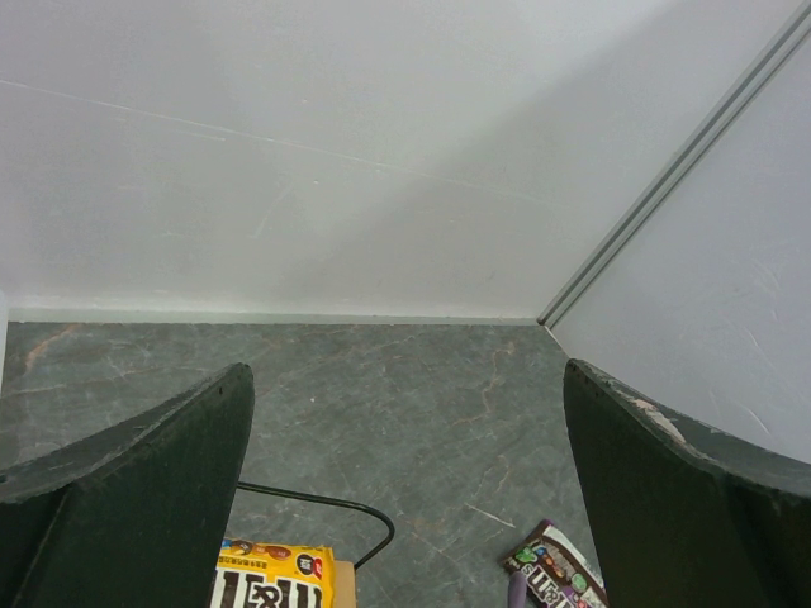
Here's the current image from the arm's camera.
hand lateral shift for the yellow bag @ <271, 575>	Left by 0.075m.
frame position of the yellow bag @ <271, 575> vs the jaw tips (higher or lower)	Lower.
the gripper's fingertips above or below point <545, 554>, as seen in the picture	Above.
